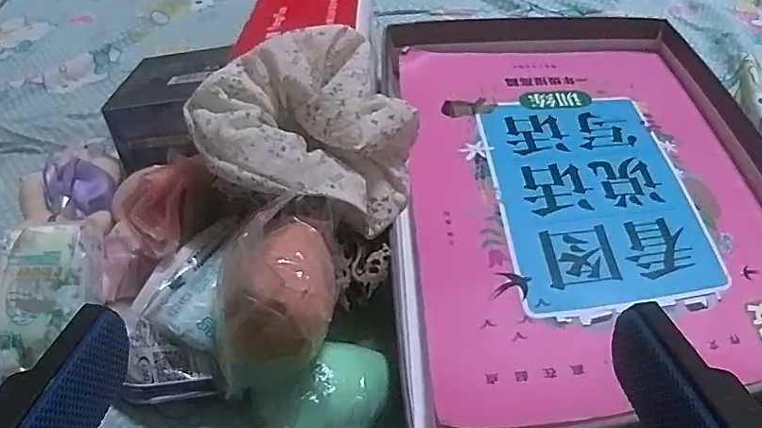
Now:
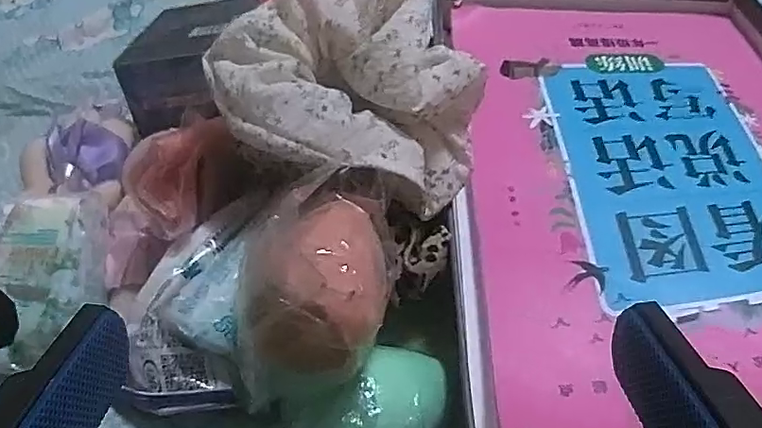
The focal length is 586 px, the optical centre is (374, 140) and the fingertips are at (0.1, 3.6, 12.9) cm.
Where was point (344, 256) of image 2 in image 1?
[299, 265]
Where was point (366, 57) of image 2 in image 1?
[317, 106]
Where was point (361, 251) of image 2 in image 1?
[313, 261]
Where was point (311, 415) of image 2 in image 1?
[276, 398]
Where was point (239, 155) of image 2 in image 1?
[214, 187]
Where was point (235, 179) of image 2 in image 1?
[212, 207]
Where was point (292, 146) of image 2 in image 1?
[258, 180]
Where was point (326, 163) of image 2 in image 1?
[285, 193]
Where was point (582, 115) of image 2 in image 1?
[513, 148]
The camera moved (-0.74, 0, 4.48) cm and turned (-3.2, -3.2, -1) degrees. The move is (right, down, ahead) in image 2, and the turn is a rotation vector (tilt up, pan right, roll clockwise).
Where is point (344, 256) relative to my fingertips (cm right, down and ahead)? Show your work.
Match in image 1: (299, 265)
Lens distortion: small
With the camera's turn undone = (299, 265) rotated by (3.2, 3.2, 1) degrees = (331, 230)
Disparity in y = 230 − 256 = -26 px
Pixels from centre = 230 − 140 = 90 px
Depth = (focal length × move down − pixels from centre × move ahead) / disparity = (586 × 0 − 90 × 4.48) / (-26) = (0 − 403.2) / (-26) = -403.2 / (-26) = 15.5 cm
Right of the camera = (x − centre x) × depth / focal length = (344 − 374) × 15.5 / 586 = -0.8 cm
Down from the camera = (y − centre y) × depth / focal length = (256 − 140) × 15.5 / 586 = 3.1 cm
From the fingertips = (right, down, depth) − fingertips = (-0.8, 3.1, 15.5) − (0.1, 3.6, 12.9) = (-0.9, -0.5, 2.6) cm
Would the fingertips close on that exact spot? no
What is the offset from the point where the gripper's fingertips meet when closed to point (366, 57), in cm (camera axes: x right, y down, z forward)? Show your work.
Match in image 1: (317, 106)
Lens distortion: too large to triangulate
Depth ≈ 19.8 cm
Right of the camera = (x − centre x) × depth / focal length = (366 − 374) × 19.8 / 586 = -0.3 cm
Down from the camera = (y − centre y) × depth / focal length = (57 − 140) × 19.8 / 586 = -2.8 cm
From the fingertips = (right, down, depth) − fingertips = (-0.3, -2.8, 19.8) − (0.1, 3.6, 12.9) = (-0.4, -6.4, 6.9) cm
Would the fingertips close on that exact spot? no
